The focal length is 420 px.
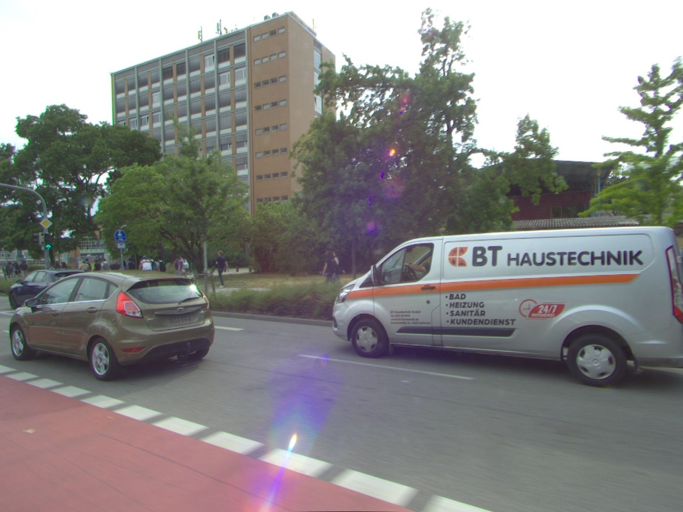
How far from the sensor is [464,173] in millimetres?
22556

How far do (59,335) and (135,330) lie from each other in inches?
66.6

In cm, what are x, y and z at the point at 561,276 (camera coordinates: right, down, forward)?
(285, 26, 541)

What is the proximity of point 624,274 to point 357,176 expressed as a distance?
1300 cm

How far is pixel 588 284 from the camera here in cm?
528

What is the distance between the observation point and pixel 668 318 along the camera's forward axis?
4.85m

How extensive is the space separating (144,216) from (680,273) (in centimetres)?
2458

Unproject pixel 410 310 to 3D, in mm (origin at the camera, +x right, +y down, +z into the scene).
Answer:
(1083, 821, 6519)

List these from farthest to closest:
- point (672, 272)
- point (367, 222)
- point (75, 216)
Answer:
point (75, 216), point (367, 222), point (672, 272)

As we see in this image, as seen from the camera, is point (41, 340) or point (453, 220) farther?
point (453, 220)

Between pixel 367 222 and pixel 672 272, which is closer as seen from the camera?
pixel 672 272

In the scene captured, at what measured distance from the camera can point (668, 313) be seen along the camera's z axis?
486cm

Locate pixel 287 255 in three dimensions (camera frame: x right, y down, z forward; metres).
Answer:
(-4.17, -0.06, 32.25)

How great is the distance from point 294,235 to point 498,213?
12701mm

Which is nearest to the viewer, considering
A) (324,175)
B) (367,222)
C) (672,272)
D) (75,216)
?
(672,272)

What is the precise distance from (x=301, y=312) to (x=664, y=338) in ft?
28.4

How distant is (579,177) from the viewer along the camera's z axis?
44.9 metres

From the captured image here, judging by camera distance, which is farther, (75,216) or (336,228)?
(75,216)

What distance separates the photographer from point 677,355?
4783mm

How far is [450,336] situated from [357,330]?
1702mm

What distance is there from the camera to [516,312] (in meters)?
5.71

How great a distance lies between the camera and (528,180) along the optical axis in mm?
17730

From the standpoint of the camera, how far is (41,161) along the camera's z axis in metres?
50.7
